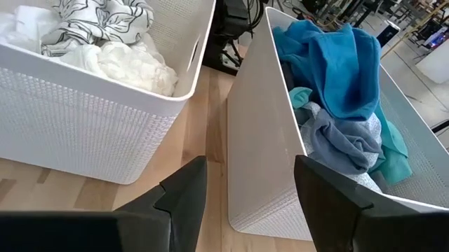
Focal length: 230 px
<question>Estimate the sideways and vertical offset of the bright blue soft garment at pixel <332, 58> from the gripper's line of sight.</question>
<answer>Right: 5.9 in and up: 1.3 in.</answer>
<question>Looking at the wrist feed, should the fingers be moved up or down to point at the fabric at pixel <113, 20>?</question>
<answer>Up.</answer>
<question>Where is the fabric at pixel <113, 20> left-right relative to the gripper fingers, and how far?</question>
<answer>Left: 6.1 in.</answer>
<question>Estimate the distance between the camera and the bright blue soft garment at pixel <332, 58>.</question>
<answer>13.5 in.</answer>
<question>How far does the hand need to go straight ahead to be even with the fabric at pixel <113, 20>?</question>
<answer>8.6 in.</answer>
